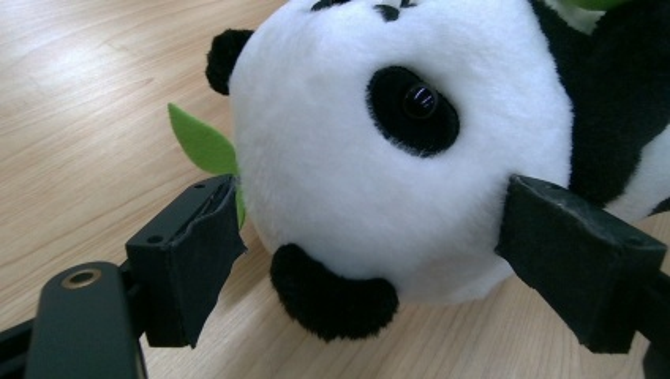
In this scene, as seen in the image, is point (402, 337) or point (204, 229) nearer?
point (204, 229)

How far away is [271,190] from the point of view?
113 millimetres

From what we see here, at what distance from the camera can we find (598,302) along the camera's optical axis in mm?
64

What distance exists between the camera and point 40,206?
6.10 inches

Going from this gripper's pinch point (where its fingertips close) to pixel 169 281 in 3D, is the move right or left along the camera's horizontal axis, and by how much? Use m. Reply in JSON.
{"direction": "left", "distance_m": 0.041}

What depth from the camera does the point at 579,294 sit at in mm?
68

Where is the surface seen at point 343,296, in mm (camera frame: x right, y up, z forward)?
(3, -33, 106)

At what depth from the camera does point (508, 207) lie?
90 millimetres

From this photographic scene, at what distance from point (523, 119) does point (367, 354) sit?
10.8 cm

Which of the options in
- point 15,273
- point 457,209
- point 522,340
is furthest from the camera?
point 522,340

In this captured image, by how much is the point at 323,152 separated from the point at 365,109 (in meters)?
0.02

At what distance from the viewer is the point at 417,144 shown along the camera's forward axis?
0.313 feet

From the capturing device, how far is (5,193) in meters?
0.15

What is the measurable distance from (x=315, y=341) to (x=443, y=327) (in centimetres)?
5.9

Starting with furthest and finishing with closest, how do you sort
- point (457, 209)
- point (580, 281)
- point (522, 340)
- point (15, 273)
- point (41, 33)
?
point (41, 33), point (522, 340), point (15, 273), point (457, 209), point (580, 281)

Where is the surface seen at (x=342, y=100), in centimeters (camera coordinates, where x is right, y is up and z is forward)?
(0.2, 2.5, 9.7)

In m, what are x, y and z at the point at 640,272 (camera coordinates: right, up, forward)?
(0.054, -0.015, 0.060)

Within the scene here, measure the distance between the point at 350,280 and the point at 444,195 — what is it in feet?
0.13

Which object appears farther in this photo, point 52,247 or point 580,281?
point 52,247

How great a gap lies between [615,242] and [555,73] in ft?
0.20

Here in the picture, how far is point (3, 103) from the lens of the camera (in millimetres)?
183

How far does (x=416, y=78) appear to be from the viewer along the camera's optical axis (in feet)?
0.30

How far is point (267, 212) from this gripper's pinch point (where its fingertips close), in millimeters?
33

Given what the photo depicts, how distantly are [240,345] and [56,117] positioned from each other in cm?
15.9

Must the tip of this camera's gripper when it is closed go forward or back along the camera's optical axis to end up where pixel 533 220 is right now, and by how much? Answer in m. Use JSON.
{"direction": "back", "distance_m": 0.031}

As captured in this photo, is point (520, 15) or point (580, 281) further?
point (520, 15)

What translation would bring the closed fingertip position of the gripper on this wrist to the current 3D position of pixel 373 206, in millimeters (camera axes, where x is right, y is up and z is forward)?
(1, -3, -13)
